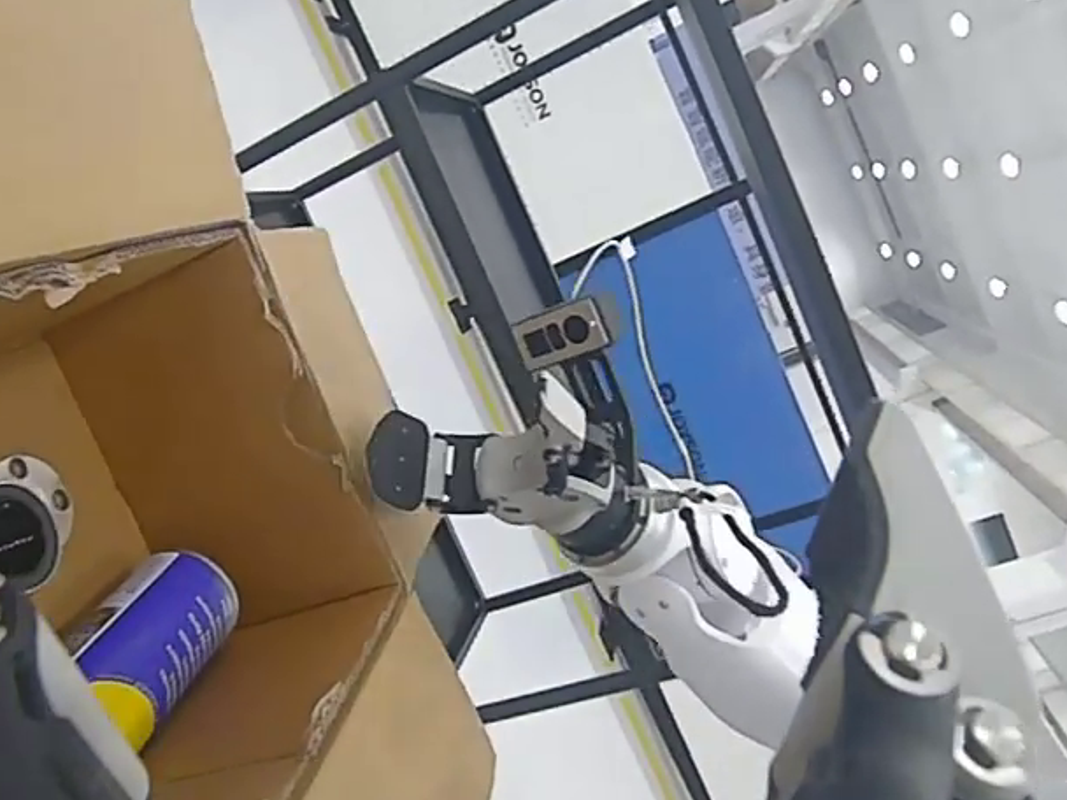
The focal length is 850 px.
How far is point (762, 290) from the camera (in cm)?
311.6
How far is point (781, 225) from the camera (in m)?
0.914
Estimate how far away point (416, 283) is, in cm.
321.2
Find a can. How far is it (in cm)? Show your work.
Pixel: (172, 614)
Edge pixels: (103, 600), (198, 673)
Span in the image = sqrt((198 - 103)^2 + (673 - 600)^2) = 120 px
Real span: about 6.1 cm
Depth = focal length * real span / span in the image = 850 * 6.1 / 120 = 43.2 cm
